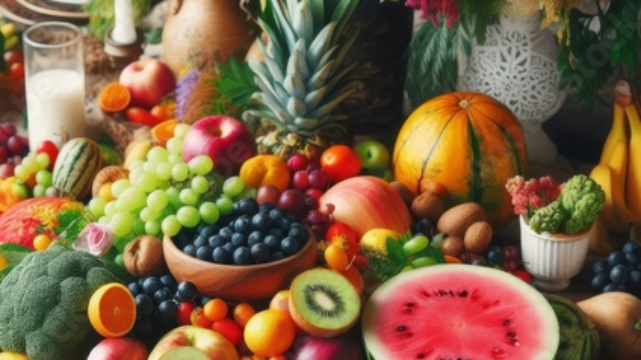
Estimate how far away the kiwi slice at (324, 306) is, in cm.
208.4
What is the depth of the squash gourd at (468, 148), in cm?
253.7
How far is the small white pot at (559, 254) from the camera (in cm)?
236.7
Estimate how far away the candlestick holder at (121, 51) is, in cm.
305.9
